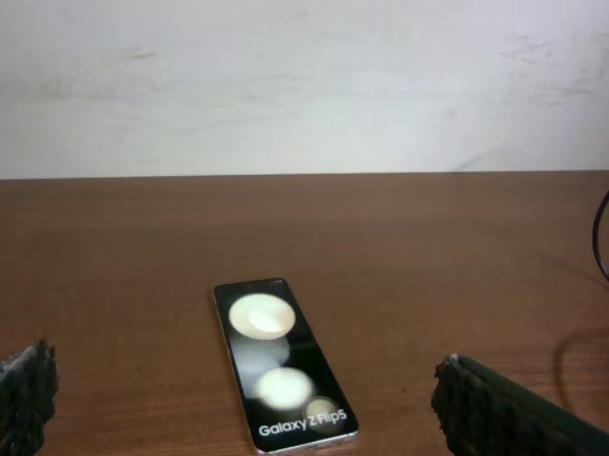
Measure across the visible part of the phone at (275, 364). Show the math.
Actual span ~ 7.0 cm
Endpoints: (236, 375), (321, 352)
Span in pixels = sqrt((321 - 236)**2 + (375 - 352)**2) = 88 px
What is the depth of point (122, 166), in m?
0.604
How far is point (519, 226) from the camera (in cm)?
52.0
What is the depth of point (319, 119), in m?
0.606
